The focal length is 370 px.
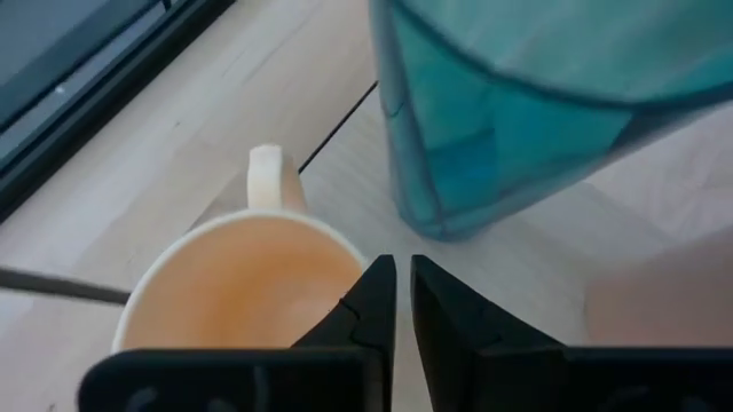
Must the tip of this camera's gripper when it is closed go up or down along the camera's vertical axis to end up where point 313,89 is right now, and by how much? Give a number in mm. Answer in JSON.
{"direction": "up", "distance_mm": 116}

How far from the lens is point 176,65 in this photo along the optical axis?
1.016ft

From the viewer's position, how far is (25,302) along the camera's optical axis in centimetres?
25.5

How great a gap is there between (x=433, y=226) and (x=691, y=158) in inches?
9.10

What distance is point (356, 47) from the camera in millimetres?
310

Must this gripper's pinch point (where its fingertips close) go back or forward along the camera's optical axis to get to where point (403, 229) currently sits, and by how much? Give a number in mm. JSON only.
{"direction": "forward", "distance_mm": 107}

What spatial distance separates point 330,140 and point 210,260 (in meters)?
0.13

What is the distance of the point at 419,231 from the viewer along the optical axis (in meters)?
0.21

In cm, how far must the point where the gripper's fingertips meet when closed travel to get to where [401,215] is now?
10.4

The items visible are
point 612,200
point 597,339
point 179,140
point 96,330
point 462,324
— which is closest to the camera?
point 462,324

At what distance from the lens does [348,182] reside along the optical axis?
0.23 meters

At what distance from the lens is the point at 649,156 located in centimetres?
27.4

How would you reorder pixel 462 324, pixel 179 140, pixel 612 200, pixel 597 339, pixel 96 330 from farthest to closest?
pixel 179 140
pixel 96 330
pixel 612 200
pixel 597 339
pixel 462 324

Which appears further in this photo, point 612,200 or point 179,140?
point 179,140

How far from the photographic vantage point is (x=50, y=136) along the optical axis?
27.5 cm

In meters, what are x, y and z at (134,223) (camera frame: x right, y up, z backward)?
(-0.172, -0.010, -0.270)

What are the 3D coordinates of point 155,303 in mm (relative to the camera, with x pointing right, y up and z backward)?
(-64, -28, -110)

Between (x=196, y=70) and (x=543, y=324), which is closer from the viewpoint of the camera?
(x=543, y=324)

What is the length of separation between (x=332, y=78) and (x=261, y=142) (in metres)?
0.08

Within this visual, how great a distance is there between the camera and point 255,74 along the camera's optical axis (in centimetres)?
30.4

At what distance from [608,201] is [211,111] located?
0.950 feet

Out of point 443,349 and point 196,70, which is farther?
point 196,70

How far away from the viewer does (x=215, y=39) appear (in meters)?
0.32

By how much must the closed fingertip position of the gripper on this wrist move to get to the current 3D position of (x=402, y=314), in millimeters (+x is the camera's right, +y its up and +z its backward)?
(8, -38, -94)

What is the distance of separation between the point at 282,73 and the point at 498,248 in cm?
21.8

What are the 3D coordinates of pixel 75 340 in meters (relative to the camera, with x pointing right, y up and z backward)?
(-0.198, -0.088, -0.247)
